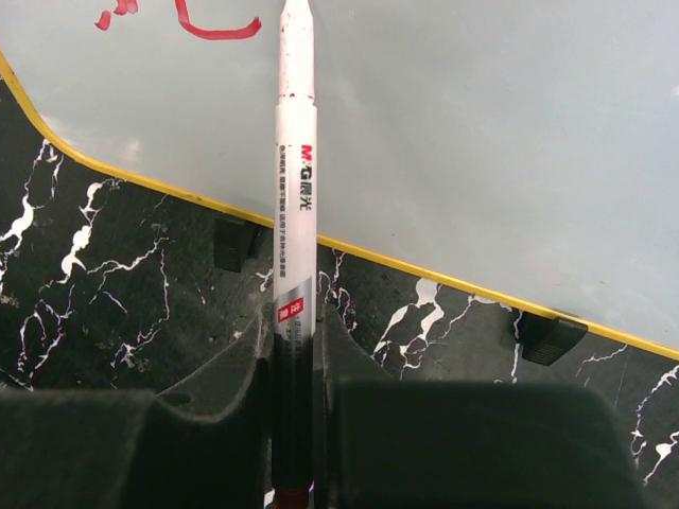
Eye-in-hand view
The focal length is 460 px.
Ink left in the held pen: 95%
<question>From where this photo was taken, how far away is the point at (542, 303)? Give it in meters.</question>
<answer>~0.198 m</answer>
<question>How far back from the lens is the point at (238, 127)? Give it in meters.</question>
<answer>~0.158 m</answer>
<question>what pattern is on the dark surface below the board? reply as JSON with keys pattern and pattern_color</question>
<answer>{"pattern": "marble-like veins", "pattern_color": "white"}</answer>
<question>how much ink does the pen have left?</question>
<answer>95%</answer>
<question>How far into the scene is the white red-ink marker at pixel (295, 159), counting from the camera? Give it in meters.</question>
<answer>~0.107 m</answer>
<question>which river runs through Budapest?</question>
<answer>The Danube runs through Budapest.</answer>
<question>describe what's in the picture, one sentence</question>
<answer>A dark gripper holds a white M&G marker upright in front of a pale board with yellow edging and some red strokes, over a black surface with white veins.</answer>
